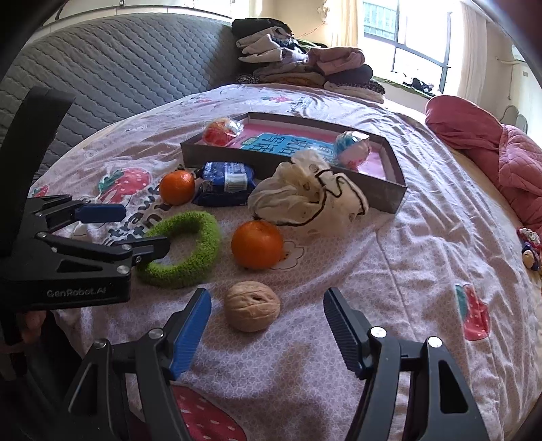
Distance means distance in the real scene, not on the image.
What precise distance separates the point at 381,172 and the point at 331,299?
25.1cm

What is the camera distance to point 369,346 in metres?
0.068

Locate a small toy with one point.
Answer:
(530, 249)

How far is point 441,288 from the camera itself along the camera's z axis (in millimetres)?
130

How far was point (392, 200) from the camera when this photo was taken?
20.2cm

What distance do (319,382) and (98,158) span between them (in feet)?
1.672

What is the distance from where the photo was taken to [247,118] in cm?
40.8

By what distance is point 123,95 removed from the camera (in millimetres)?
525

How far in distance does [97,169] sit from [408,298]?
47.6 centimetres

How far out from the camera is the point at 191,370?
0.099m

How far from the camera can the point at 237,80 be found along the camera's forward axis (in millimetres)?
1124

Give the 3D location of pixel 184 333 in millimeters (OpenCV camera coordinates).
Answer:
(-35, 40, 76)

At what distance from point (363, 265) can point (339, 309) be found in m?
0.080

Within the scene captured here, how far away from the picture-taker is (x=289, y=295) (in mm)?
141

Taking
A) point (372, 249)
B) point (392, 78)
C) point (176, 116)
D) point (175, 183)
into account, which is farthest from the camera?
point (392, 78)

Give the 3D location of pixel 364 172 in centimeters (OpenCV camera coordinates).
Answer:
(13.6, -9.3, 26.5)

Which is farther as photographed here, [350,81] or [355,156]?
[350,81]

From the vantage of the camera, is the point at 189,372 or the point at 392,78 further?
the point at 392,78

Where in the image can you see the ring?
(185, 249)

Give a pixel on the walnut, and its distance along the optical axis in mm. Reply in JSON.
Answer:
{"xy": [252, 307], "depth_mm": 113}
